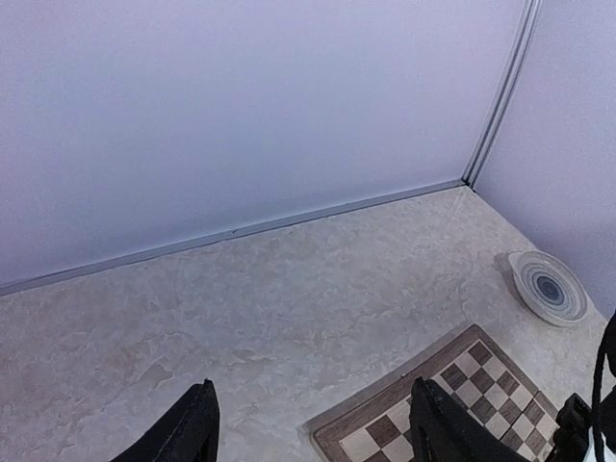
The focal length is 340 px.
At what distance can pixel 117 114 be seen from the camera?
0.365 m

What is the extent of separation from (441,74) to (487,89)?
18.3 cm

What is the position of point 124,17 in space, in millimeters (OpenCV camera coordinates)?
(-209, -243, 293)

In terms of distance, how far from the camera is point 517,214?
0.766 m

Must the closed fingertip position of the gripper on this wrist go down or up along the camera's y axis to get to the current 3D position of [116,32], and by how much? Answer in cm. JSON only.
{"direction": "up", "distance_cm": 27.9}

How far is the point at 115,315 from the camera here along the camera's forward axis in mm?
401

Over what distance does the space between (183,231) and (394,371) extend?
0.391 m

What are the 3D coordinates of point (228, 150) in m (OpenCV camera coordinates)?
(-0.120, -0.120, 0.487)

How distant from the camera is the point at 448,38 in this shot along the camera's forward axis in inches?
20.68

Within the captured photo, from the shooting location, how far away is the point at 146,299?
43.0 cm

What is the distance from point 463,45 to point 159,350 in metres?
0.729

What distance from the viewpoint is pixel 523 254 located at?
0.591 metres

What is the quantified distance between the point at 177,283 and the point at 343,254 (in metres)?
0.264

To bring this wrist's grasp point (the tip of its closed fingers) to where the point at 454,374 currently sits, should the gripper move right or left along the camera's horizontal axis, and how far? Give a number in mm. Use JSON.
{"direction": "right", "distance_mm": 183}

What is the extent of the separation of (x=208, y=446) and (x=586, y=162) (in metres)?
0.826

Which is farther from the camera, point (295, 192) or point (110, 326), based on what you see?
point (295, 192)

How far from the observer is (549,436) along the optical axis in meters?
0.308

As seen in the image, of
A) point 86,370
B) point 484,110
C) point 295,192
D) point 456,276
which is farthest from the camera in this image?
point 484,110

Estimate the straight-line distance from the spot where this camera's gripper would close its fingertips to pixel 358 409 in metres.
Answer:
0.286

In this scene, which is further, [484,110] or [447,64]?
[484,110]

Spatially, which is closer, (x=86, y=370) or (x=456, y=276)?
(x=86, y=370)

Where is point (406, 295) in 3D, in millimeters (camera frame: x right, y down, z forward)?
(150, 99, 503)

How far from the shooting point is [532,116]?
65.6cm

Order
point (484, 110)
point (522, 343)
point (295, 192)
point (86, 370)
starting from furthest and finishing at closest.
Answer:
point (484, 110) > point (295, 192) > point (522, 343) > point (86, 370)

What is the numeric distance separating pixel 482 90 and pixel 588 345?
587 mm

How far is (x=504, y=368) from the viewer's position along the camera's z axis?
15.31 inches

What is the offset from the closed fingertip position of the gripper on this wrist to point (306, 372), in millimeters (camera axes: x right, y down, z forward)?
(-4, 120, 296)
